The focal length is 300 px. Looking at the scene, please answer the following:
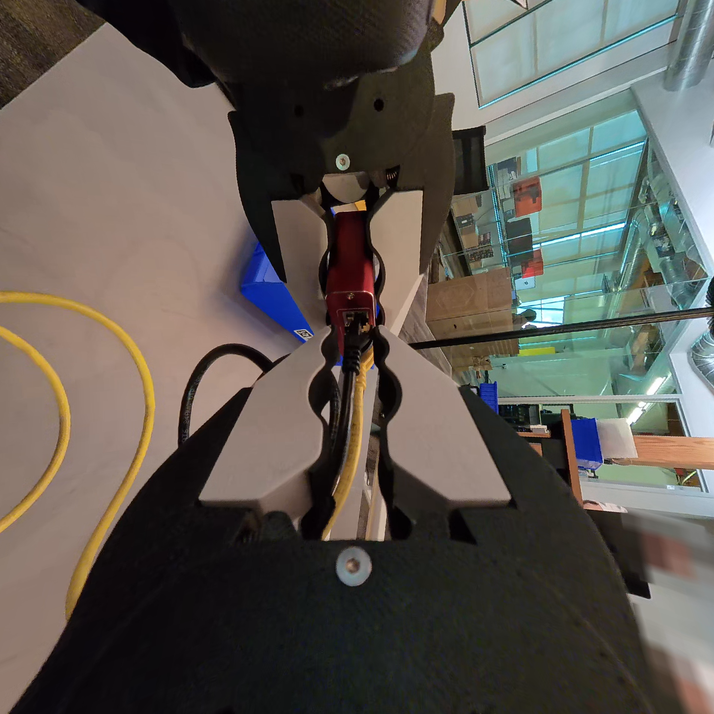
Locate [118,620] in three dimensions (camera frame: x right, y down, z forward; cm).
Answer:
(-3.6, 4.0, 4.6)

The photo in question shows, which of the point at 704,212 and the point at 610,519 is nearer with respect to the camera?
the point at 610,519

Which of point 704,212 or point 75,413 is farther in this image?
point 704,212

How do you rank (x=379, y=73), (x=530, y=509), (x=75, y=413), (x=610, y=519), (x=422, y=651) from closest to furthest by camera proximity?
(x=422, y=651), (x=530, y=509), (x=379, y=73), (x=75, y=413), (x=610, y=519)

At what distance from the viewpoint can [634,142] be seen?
4.127 meters

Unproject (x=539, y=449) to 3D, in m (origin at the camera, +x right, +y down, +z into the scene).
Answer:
(1.203, 0.605, 1.989)

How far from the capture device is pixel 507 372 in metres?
4.922

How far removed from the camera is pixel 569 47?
365.1cm

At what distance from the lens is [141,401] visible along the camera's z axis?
1.119 feet

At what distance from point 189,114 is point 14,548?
53.4cm

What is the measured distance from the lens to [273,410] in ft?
0.278

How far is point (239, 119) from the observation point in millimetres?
121

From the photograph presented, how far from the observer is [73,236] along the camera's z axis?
0.994ft

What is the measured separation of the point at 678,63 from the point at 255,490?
18.170ft

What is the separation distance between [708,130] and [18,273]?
5014 millimetres

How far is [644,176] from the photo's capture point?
4.294 meters

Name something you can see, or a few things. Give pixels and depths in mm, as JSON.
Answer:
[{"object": "black plug", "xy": [353, 348], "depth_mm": 146}, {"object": "switch", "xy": [350, 270], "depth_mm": 150}, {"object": "blue bin", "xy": [270, 293], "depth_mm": 451}]

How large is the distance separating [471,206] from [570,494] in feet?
18.932
